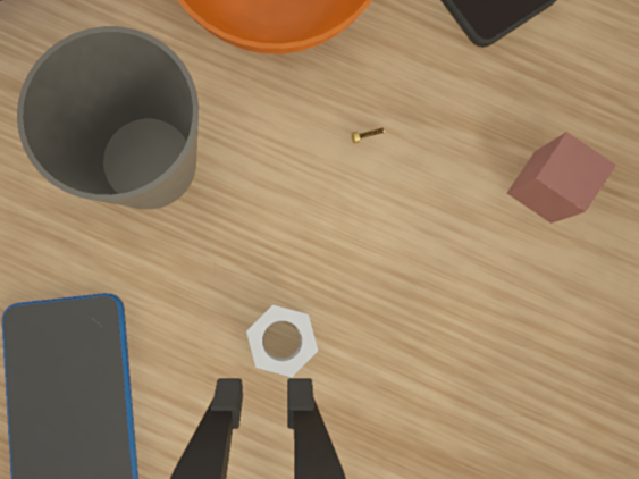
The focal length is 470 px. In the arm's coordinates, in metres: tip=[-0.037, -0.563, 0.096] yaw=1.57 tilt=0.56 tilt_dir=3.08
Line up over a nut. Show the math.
Nut: pixel (283, 363)
Going straight down, the gripper lands at: (267, 351)
Gap right in the picture ≈ 0.009 m
Gap up in the picture ≈ -0.006 m
Picture right, in the arm's axes = (cos(yaw), sin(yaw)) = (cos(1.57), sin(1.57)) = (0.001, 1.000)
Picture up, in the arm's axes = (-sin(yaw), cos(yaw)) = (-1.000, 0.001)
Move = gap right * picture right + gap up * picture up = 0.009 * (0.001, 1.000) + (-0.006) * (-1.000, 0.001) = (0.006, 0.009) m
New position = tip + move = (-0.037, -0.563) + (0.006, 0.009) = (-0.031, -0.554) m
Length of the move = sqrt(0.006^2 + 0.009^2) = 0.011 m
Lined up before the move (within 0.02 m)? 0.011 < 0.02, so yes
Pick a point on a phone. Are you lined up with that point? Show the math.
Phone: pixel (70, 421)
Going straight down, the gripper lands at: (267, 351)
Gap right in the picture ≈ -0.121 m
Gap up in the picture ≈ -0.042 m
Picture right, in the arm's axes = (cos(yaw), sin(yaw)) = (cos(1.57), sin(1.57)) = (0.001, 1.000)
Picture up, in the arm's axes = (-sin(yaw), cos(yaw)) = (-1.000, 0.001)
Move = gap right * picture right + gap up * picture up = -0.121 * (0.001, 1.000) + (-0.042) * (-1.000, 0.001) = (0.042, -0.121) m
New position = tip + move = (-0.037, -0.563) + (0.042, -0.121) = (0.005, -0.684) m
Length of the move = sqrt(0.042^2 + (-0.121)^2) = 0.128 m
Lined up (within 0.02 m)? 0.128 >= 0.02, so no
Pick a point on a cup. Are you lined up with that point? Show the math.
Cup: pixel (111, 118)
Going straight down, the gripper lands at: (267, 351)
Gap right in the picture ≈ -0.099 m
Gap up in the picture ≈ 0.147 m
Picture right, in the arm's axes = (cos(yaw), sin(yaw)) = (cos(1.57), sin(1.57)) = (0.001, 1.000)
Picture up, in the arm's axes = (-sin(yaw), cos(yaw)) = (-1.000, 0.001)
Move = gap right * picture right + gap up * picture up = -0.099 * (0.001, 1.000) + 0.147 * (-1.000, 0.001) = (-0.147, -0.099) m
New position = tip + move = (-0.037, -0.563) + (-0.147, -0.099) = (-0.184, -0.662) m
Length of the move = sqrt((-0.147)^2 + (-0.099)^2) = 0.177 m
Lined up (within 0.02 m)? 0.177 >= 0.02, so no
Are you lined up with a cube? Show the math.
Cube: pixel (561, 178)
Going straight down, the gripper lands at: (267, 351)
Gap right in the picture ≈ 0.173 m
Gap up in the picture ≈ 0.103 m
Picture right, in the arm's axes = (cos(yaw), sin(yaw)) = (cos(1.57), sin(1.57)) = (0.001, 1.000)
Picture up, in the arm's axes = (-sin(yaw), cos(yaw)) = (-1.000, 0.001)
Move = gap right * picture right + gap up * picture up = 0.173 * (0.001, 1.000) + 0.103 * (-1.000, 0.001) = (-0.103, 0.173) m
New position = tip + move = (-0.037, -0.563) + (-0.103, 0.173) = (-0.140, -0.390) m
Length of the move = sqrt((-0.103)^2 + 0.173^2) = 0.201 m
Lined up (within 0.02 m)? 0.201 >= 0.02, so no
